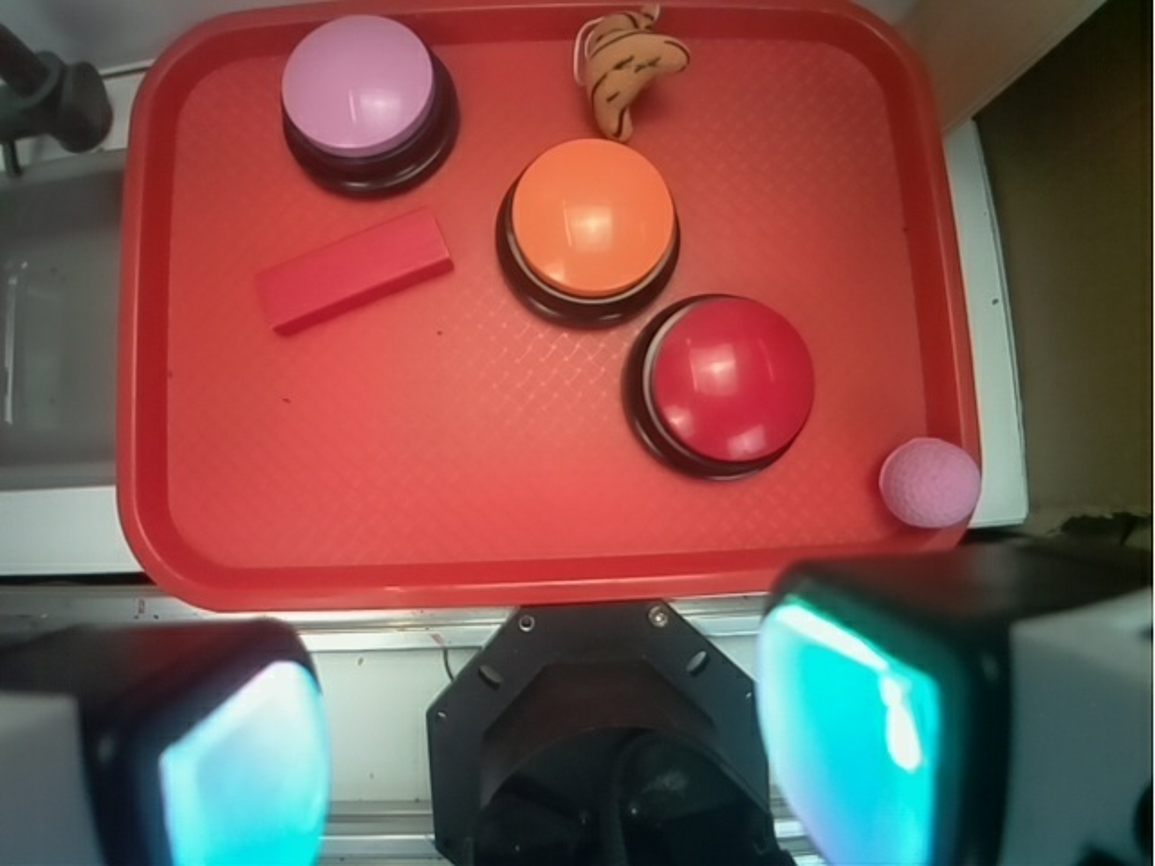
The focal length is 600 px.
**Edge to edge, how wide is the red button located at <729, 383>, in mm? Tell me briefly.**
The red button located at <729, 383> is roughly 78 mm across.

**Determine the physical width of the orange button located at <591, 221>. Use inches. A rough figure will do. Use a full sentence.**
The width across the orange button located at <591, 221> works out to 3 in.

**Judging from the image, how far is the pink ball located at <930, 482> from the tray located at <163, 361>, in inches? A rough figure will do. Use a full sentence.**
The actual distance between the pink ball located at <930, 482> and the tray located at <163, 361> is close to 14 in.

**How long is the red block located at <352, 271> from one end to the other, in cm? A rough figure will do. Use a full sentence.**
In the real world, the longest dimension of the red block located at <352, 271> is about 9 cm.

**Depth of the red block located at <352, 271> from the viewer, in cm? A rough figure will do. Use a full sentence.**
The distance from the camera to the red block located at <352, 271> is 29 cm.

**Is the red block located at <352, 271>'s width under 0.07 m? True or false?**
true

